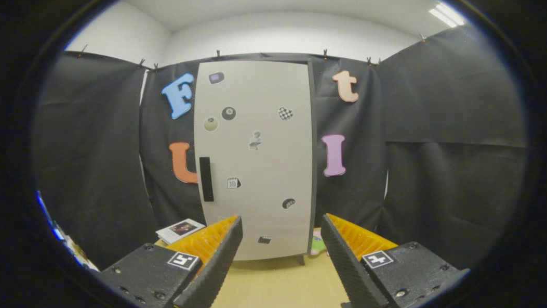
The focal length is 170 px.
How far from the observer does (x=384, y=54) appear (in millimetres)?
1062

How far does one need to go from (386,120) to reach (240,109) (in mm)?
1160

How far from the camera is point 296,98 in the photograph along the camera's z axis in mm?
525

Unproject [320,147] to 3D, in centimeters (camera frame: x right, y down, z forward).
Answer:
(32.7, -5.1, 113.0)

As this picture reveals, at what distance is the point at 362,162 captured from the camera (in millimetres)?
1135

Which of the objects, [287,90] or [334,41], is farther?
[334,41]

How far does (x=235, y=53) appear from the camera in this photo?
1.12 m

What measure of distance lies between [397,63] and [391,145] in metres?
0.74

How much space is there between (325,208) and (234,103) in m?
1.07

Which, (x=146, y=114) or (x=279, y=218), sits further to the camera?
(x=146, y=114)

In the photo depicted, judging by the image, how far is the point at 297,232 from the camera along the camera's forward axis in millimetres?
568

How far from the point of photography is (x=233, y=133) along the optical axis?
1.617 feet

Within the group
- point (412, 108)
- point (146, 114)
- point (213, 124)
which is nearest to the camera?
point (213, 124)

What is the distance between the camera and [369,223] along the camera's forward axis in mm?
1157

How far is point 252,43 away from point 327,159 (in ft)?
4.16

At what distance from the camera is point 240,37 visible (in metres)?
1.13

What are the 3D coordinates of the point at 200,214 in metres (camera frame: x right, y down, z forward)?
(-0.499, 0.471, 0.990)
